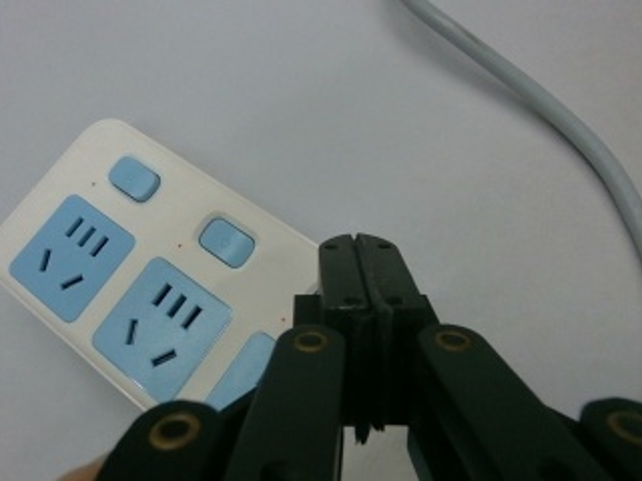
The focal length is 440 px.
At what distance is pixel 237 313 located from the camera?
13.3cm

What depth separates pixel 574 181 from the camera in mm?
165

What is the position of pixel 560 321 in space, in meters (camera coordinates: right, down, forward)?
(0.083, 0.028, 0.151)

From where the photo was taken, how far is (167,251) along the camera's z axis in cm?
14.2

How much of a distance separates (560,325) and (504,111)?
0.087 meters

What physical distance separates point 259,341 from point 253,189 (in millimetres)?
72

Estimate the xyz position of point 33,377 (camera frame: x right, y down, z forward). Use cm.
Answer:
(-11.0, 5.2, 16.4)

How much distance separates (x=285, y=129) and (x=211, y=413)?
0.145 m

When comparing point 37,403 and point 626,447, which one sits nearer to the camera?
point 626,447

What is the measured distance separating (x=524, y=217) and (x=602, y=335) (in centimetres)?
4.8

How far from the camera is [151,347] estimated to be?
0.435ft

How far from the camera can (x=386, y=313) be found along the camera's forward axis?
78 millimetres

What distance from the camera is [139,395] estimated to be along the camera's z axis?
129 mm

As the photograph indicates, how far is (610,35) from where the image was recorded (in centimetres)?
18.3

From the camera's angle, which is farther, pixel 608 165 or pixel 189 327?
pixel 608 165

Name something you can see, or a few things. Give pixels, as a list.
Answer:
- cable (604, 163)

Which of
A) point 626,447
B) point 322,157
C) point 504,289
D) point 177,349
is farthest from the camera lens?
point 322,157

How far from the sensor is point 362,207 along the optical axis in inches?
6.75
